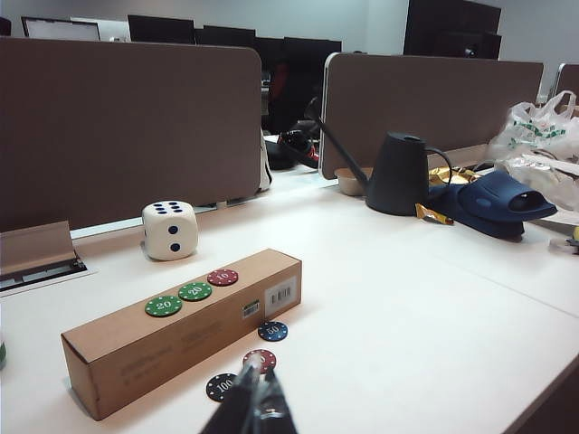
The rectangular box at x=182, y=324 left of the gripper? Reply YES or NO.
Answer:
YES
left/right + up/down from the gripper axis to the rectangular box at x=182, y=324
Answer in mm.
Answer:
Left 116 mm, down 233 mm
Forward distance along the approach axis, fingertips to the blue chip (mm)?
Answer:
Approx. 322 mm
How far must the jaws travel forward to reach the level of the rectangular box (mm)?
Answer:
Approx. 264 mm
